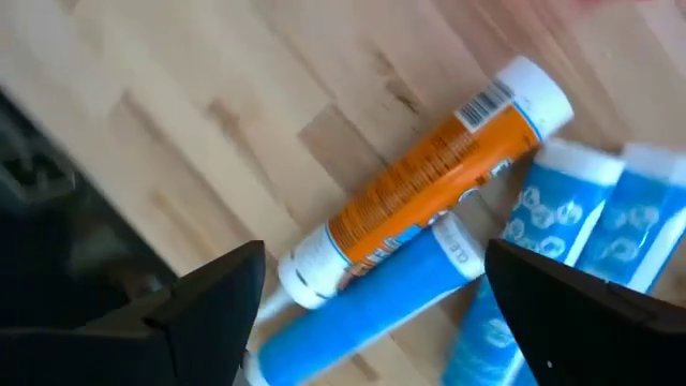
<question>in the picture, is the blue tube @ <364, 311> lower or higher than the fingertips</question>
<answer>lower</answer>
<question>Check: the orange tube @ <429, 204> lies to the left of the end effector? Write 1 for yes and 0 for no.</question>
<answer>0</answer>
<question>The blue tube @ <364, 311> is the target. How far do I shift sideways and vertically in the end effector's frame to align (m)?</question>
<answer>right by 0.001 meters, down by 0.109 meters</answer>
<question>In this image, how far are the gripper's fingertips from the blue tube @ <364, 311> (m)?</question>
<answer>about 0.150 meters</answer>
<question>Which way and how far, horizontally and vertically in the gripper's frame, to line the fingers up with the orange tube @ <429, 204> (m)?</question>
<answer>right by 0.039 meters, down by 0.026 meters</answer>
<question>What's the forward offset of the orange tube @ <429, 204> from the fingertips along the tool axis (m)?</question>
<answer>about 0.100 meters</answer>
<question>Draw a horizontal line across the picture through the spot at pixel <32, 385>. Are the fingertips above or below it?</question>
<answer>above</answer>
